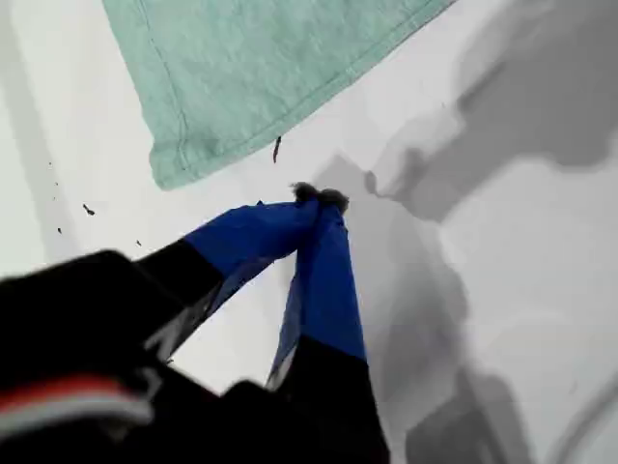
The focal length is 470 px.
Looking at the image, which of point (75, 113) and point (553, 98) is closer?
point (553, 98)

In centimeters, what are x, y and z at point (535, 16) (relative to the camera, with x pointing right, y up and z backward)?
(6.3, 5.9, -13.1)

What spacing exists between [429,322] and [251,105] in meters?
0.106

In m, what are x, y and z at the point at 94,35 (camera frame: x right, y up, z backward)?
(-0.103, 0.096, -0.234)

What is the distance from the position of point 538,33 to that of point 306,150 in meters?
0.082

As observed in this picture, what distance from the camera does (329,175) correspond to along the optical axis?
0.571 feet

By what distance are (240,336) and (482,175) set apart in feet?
0.403

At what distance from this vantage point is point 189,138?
0.209 metres

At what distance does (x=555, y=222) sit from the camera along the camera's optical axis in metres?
0.136

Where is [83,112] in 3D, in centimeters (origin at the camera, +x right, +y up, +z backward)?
(-11.5, 6.2, -24.8)

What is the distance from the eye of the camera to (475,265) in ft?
0.492

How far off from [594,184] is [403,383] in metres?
0.089

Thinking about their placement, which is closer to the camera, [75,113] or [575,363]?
[575,363]

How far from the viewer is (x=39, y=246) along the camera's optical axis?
0.289 metres

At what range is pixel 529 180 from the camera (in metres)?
0.138

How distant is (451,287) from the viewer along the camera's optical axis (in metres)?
0.155

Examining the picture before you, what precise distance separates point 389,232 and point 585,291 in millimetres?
60

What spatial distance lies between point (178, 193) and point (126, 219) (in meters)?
0.041

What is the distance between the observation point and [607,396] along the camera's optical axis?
135 millimetres

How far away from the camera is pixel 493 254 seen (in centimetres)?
14.6

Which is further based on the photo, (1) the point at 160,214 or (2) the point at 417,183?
(1) the point at 160,214
